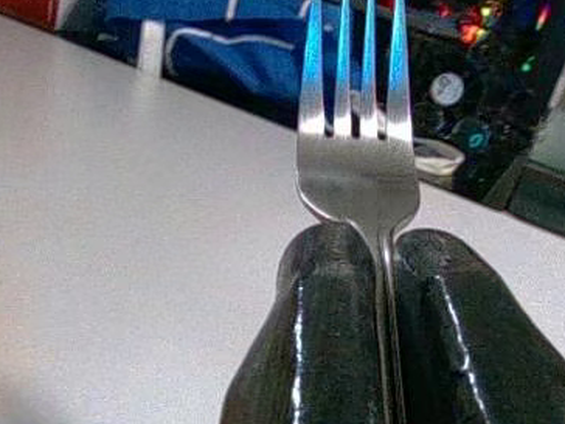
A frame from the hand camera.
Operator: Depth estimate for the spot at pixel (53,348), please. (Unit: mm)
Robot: About 237 mm
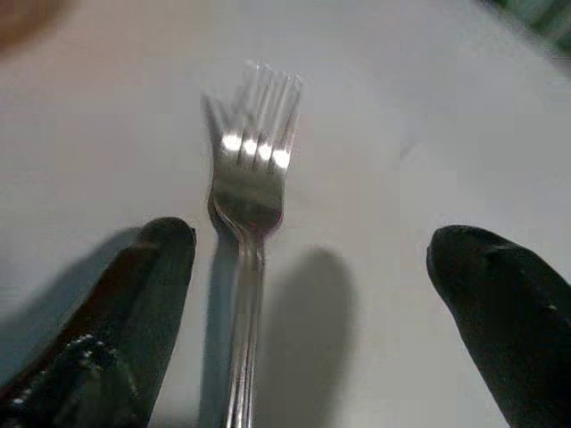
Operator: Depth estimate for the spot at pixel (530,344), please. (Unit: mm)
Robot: About 66 mm
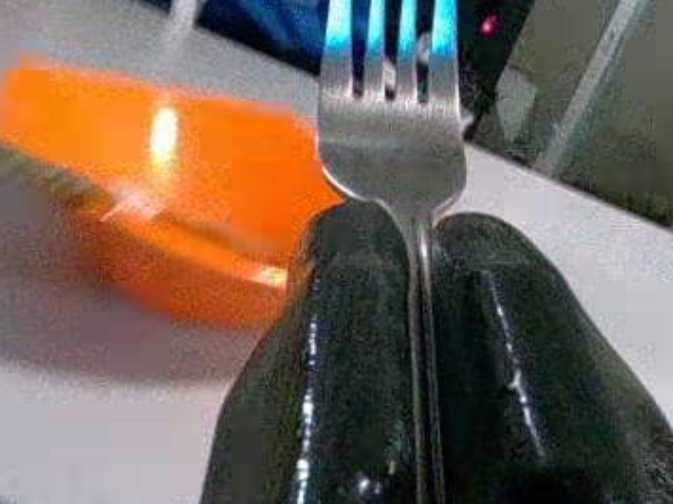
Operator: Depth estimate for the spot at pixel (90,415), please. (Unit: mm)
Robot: About 226 mm
